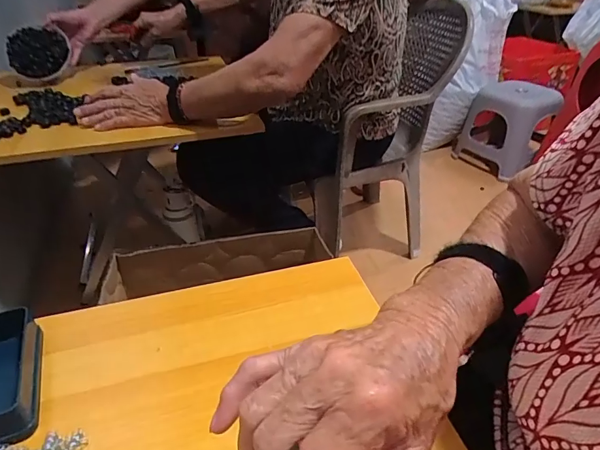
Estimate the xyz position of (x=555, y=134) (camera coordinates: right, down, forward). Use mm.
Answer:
(847, -300, 1396)

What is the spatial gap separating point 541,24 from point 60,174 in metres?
2.534

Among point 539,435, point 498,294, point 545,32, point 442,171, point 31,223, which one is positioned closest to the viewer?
point 539,435

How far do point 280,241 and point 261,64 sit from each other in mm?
360

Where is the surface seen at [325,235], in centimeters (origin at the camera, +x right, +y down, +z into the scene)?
(6.5, 2.5, 105.9)

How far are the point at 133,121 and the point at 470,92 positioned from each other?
144.2cm

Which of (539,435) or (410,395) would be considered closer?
(410,395)

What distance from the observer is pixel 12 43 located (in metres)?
0.958

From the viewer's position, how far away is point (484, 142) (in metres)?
1.855

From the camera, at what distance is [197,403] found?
317mm

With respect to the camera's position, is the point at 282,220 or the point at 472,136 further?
the point at 472,136

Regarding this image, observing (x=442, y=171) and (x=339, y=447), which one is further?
(x=442, y=171)

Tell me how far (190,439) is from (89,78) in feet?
3.348

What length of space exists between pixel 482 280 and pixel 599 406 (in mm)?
97

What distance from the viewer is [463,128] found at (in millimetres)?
1799

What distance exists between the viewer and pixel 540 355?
0.248 meters

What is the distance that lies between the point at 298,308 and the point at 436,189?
56.08 inches

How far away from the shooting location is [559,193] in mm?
283

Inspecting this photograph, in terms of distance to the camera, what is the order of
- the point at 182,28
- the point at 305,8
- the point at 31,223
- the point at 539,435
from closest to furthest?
the point at 539,435, the point at 305,8, the point at 182,28, the point at 31,223

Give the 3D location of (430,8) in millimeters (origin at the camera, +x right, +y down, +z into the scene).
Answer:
(348, -576, 1123)

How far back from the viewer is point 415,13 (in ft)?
3.623

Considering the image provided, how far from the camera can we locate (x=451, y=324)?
0.253m

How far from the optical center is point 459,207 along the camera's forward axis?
1609 mm
